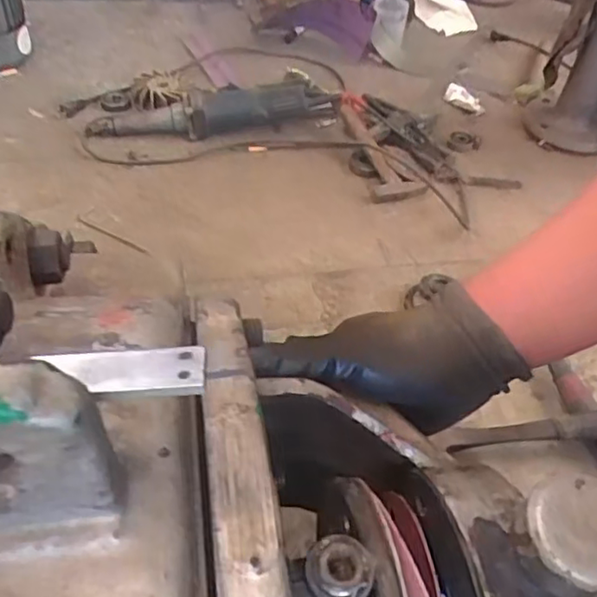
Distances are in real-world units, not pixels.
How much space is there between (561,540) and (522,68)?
1.252m

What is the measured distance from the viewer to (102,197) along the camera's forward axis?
0.916 meters

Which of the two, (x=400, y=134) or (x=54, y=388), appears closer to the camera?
(x=54, y=388)

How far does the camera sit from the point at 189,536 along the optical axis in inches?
6.99

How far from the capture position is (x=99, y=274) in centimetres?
35.3

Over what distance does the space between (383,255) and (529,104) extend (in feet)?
1.797

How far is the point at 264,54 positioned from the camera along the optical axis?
1290 mm

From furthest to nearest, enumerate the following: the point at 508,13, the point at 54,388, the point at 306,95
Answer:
the point at 508,13 > the point at 306,95 > the point at 54,388

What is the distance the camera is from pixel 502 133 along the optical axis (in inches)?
45.57

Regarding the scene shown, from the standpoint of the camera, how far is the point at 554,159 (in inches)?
43.18

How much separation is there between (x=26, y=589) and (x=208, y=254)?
71.7cm

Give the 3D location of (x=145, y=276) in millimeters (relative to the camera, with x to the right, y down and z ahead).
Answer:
(-87, -13, 354)

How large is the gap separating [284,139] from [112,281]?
78.1 cm

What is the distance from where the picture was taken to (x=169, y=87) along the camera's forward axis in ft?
3.643

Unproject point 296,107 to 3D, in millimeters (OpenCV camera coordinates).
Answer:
(-4, -336, 1101)

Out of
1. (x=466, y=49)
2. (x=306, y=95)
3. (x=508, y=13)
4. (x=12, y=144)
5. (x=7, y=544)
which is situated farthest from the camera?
(x=508, y=13)

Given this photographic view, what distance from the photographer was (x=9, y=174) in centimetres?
95.8

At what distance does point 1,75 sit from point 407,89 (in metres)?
0.771

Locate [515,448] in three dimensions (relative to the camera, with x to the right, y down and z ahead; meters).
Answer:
(0.241, 0.167, 0.694)

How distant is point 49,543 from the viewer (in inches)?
6.49

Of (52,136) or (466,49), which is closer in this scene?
(52,136)

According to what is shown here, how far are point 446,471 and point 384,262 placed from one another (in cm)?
57.6

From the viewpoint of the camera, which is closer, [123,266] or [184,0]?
[123,266]
